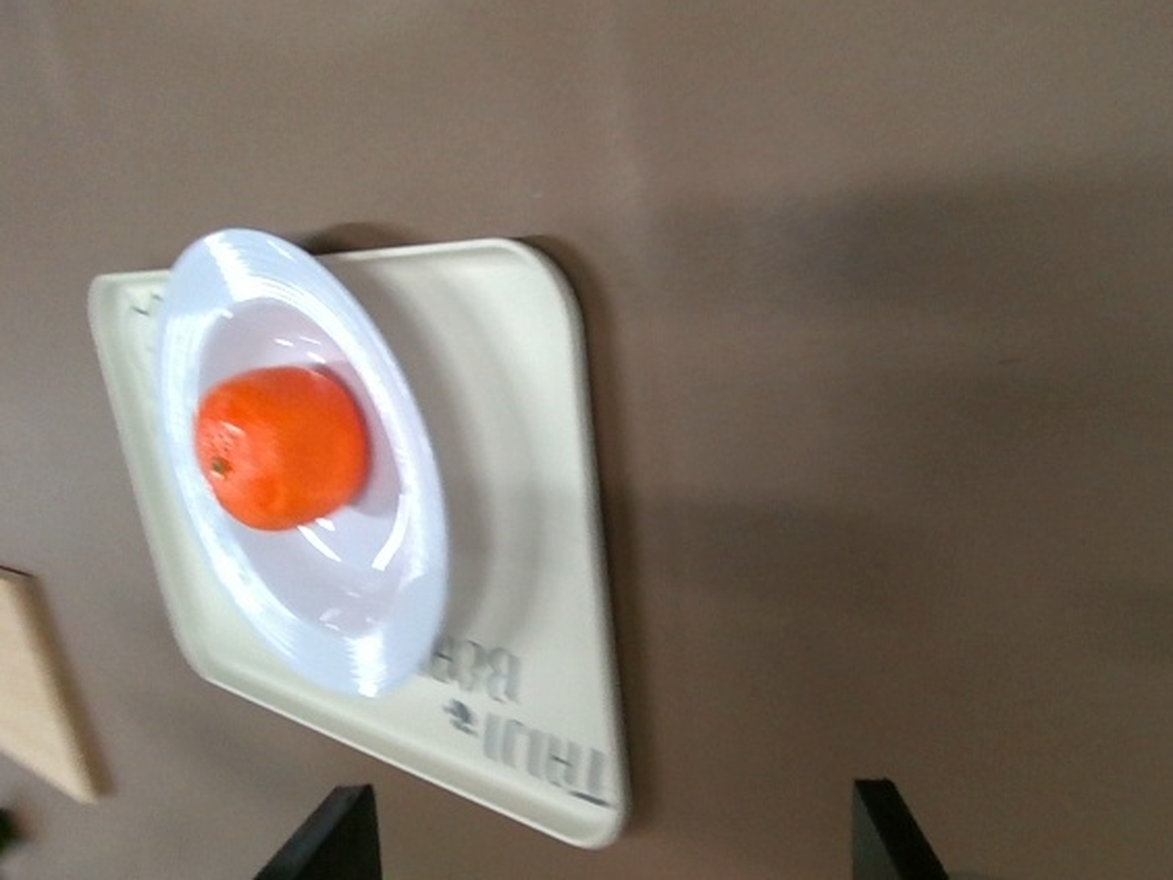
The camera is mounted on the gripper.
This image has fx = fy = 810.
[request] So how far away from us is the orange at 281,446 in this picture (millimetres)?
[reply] 346 mm.
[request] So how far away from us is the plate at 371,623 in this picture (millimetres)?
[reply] 398 mm.
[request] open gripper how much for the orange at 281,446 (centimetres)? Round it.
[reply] 7 cm.
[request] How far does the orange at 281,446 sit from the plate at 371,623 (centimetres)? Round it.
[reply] 10 cm.
